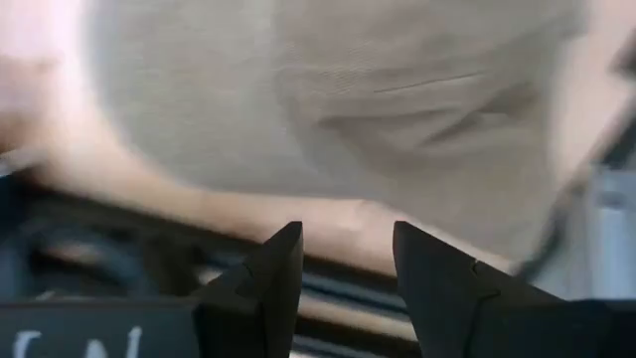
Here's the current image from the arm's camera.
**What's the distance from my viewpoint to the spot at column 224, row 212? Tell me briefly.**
That's 20.4 centimetres.

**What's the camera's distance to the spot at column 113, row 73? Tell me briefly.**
Roughly 16.8 centimetres.

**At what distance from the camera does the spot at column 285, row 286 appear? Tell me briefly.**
Maybe 7.6 centimetres.

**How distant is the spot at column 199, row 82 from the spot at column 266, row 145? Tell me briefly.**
It comes to 4.9 centimetres.

